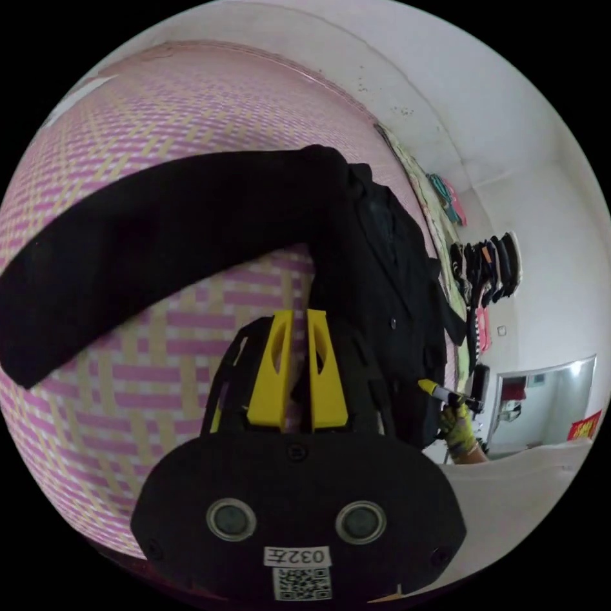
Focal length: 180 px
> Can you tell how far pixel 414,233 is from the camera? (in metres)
roughly 0.46 metres
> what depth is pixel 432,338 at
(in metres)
roughly 0.42 metres
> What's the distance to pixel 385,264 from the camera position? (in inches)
roughly 13 inches
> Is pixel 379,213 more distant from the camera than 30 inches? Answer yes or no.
no
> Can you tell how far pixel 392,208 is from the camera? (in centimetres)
roughly 41 centimetres
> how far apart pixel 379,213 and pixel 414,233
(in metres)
roughly 0.19 metres
